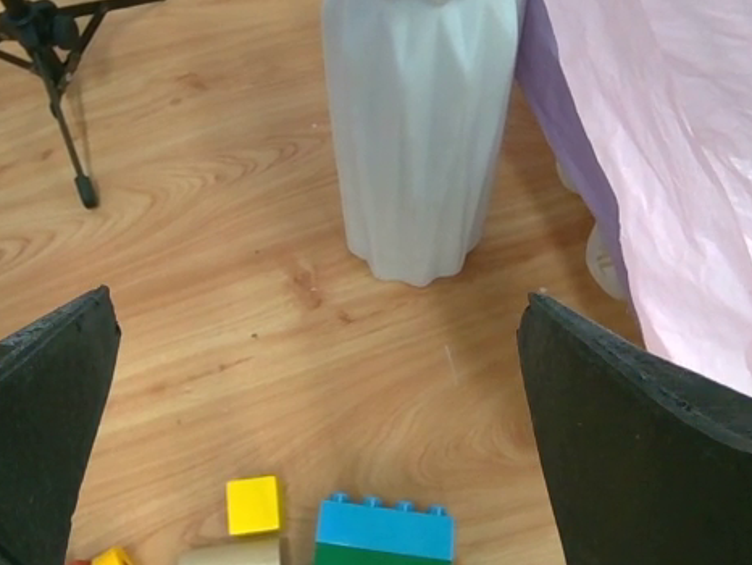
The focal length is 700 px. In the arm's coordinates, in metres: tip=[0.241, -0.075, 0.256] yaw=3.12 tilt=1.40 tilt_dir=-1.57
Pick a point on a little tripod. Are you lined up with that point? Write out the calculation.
Little tripod: at (31, 23)
Spot straight below the gripper: (368, 488)
Gap right in the image ~ -0.204 m
Gap up in the image ~ 0.268 m
Image right, in the arm's axes = (cos(yaw), sin(yaw)) = (cos(3.12), sin(3.12)) = (-1.000, 0.022)
Image up, in the arm's axes = (-sin(yaw), cos(yaw)) = (-0.022, -1.000)
Move = gap right * image right + gap up * image up = -0.204 * (-1.000, 0.022) + 0.268 * (-0.022, -1.000) = (0.198, -0.272) m
Target = tip + move = (0.241, -0.075) + (0.198, -0.272) = (0.439, -0.347) m
Length of the move = sqrt(0.198**2 + (-0.272)**2) = 0.336 m
Lined up (within 0.02 m)? 0.336 >= 0.02, so no
